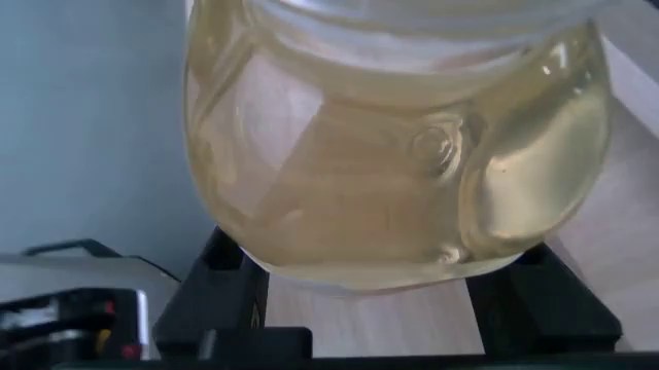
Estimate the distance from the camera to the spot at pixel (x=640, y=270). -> 15.3 inches
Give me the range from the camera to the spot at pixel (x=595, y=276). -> 17.0 inches
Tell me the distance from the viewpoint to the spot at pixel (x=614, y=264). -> 16.2 inches
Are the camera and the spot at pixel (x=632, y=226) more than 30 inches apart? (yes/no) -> no
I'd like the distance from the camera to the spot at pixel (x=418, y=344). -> 14.3 inches
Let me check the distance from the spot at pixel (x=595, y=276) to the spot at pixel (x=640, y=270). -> 2.0 inches
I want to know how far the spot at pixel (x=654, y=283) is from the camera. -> 14.9 inches
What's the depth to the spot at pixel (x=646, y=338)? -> 15.2 inches
